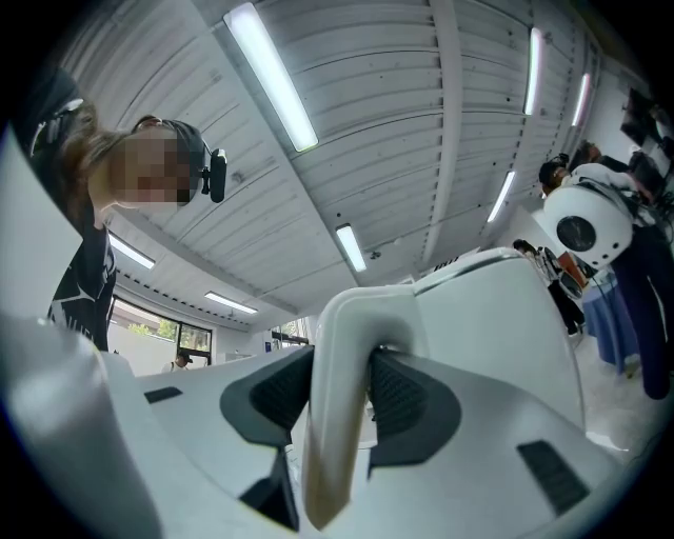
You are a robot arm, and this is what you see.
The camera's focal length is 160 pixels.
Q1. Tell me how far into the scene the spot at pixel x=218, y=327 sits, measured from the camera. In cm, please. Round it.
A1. That's 372 centimeters.

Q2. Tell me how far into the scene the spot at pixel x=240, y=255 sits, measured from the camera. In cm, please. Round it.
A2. About 225 centimeters from the camera.

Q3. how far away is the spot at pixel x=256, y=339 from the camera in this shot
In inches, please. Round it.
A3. I'd estimate 191 inches.

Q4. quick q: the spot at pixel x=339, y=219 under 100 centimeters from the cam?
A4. No

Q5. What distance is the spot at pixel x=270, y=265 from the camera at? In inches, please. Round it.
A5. Approximately 104 inches.

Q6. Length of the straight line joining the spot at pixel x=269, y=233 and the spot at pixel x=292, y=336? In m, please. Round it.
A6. About 4.33 meters.

